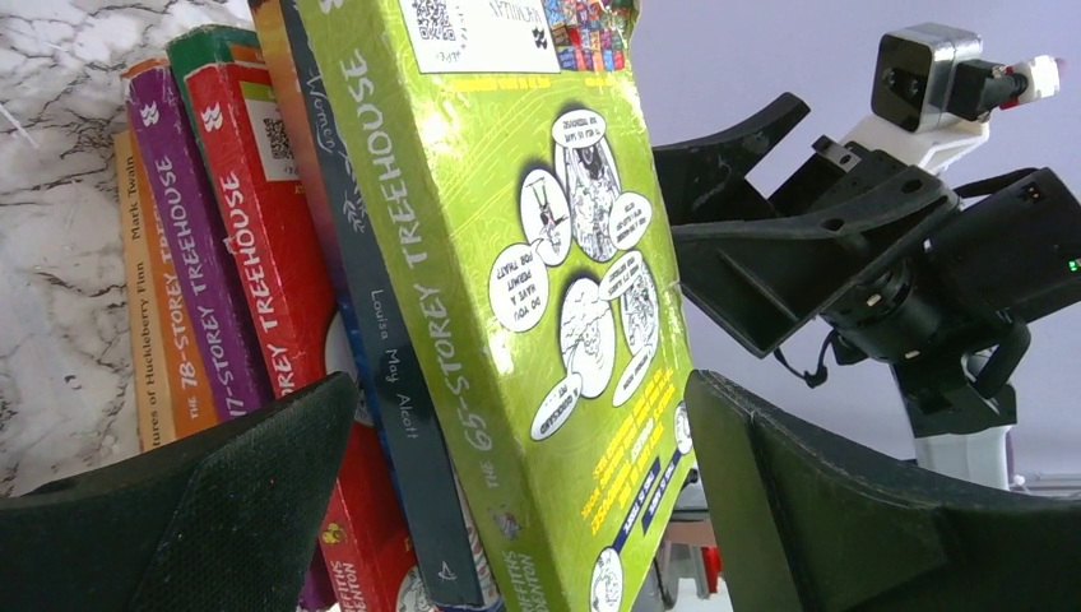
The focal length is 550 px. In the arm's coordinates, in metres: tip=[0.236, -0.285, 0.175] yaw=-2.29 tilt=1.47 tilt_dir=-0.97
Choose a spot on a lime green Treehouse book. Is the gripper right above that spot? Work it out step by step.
Lime green Treehouse book: at (482, 92)
Where the gripper would land: (118, 433)
Offset right in the image ≈ -0.043 m (as if seen from straight overhead; perspective puts the point's pixel right of the landing spot)
Offset up in the image ≈ 0.060 m
Image right, in the arm's axes = (cos(yaw), sin(yaw)) = (cos(-2.29), sin(-2.29)) = (-0.659, -0.752)
Image up, in the arm's axes = (-sin(yaw), cos(yaw)) = (0.752, -0.659)
Move = offset right * image right + offset up * image up = -0.043 * (-0.659, -0.752) + 0.060 * (0.752, -0.659) = (0.073, -0.007) m
Target = tip + move = (0.236, -0.285) + (0.073, -0.007) = (0.309, -0.292) m
Length of the move = sqrt(0.073^2 + (-0.007)^2) = 0.073 m
Lined up (within 0.02 m)? 0.073 >= 0.02, so no
